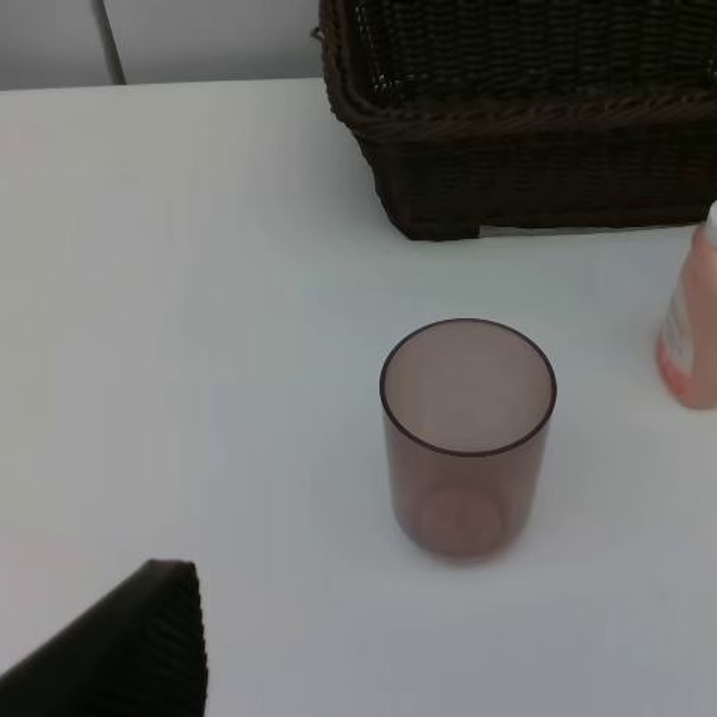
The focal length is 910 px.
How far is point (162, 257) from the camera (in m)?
0.54
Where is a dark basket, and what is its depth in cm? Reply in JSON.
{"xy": [495, 112], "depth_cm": 46.8}
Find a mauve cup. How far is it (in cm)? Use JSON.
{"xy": [469, 387], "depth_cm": 40.0}
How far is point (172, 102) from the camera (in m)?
0.64
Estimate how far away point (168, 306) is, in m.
0.51
